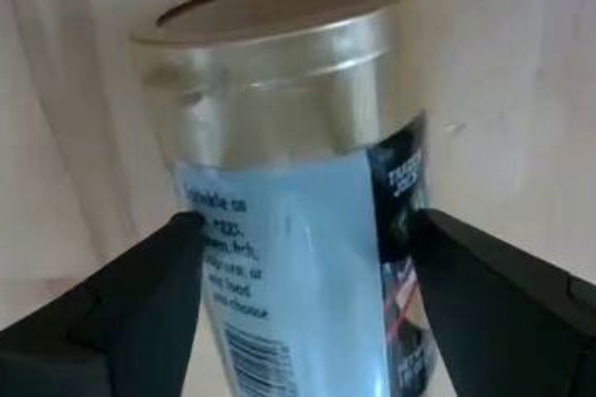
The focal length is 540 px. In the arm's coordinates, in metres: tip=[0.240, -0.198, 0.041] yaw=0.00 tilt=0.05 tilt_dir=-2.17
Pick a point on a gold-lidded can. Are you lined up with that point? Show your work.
Gold-lidded can: at (305, 267)
Going straight down, the gripper lands at: (319, 241)
Offset right in the picture ≈ -0.003 m
Offset up in the picture ≈ 0.000 m
Picture right, in the arm's axes = (cos(yaw), sin(yaw)) = (cos(0.00), sin(0.00)) = (1.000, 0.000)
Picture up, in the arm's axes = (-sin(yaw), cos(yaw)) = (0.000, 1.000)
Move = offset right × picture right + offset up × picture up = -0.003 × (1.000, 0.000) + 0.000 × (0.000, 1.000) = (-0.003, 0.000) m
Target = tip + move = (0.240, -0.198) + (-0.003, 0.000) = (0.237, -0.198) m
Length of the move = √((-0.003)² + 0.000²) = 0.003 m
Lined up (within 0.02 m)? 0.003 < 0.02, so yes
